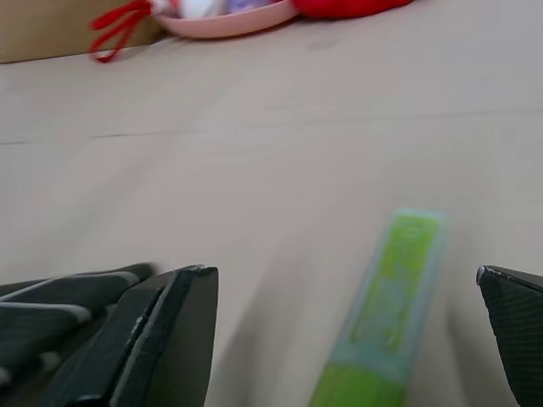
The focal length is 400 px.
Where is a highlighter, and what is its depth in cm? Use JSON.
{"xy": [374, 370], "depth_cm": 11.4}
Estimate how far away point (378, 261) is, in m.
0.145
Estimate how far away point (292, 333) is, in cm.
13.9
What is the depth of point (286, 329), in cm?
14.1
